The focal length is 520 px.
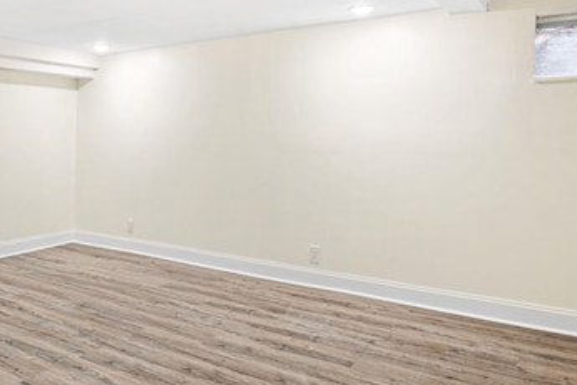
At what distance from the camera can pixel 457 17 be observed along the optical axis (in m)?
4.11

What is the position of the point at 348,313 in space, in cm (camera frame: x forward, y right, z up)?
(402, 43, -91)

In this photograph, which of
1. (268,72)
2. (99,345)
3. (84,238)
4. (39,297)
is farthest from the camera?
(84,238)

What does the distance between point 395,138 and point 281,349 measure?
2.00 meters

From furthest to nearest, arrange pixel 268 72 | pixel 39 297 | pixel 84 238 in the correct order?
pixel 84 238 > pixel 268 72 > pixel 39 297

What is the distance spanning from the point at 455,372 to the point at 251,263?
2.34 meters

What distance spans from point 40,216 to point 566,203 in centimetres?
505

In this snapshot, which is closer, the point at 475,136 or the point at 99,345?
the point at 99,345

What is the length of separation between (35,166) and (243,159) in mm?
2500

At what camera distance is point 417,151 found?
14.1 ft

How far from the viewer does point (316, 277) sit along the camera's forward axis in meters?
4.73

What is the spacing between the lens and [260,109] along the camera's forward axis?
4.97 meters

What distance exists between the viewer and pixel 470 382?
2974 millimetres

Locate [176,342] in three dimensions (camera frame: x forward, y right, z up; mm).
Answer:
(3217, -716, -952)

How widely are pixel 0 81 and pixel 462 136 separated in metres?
4.49

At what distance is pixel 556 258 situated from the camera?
12.8 ft

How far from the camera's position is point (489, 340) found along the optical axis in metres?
3.63

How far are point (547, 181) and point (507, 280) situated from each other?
0.74 m

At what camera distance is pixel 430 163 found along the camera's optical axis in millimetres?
4255

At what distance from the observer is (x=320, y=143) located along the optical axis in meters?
4.69

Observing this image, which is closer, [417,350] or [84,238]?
[417,350]

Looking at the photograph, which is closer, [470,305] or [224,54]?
[470,305]

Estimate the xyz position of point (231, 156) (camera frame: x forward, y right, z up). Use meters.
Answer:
(5.12, -0.58, 0.35)
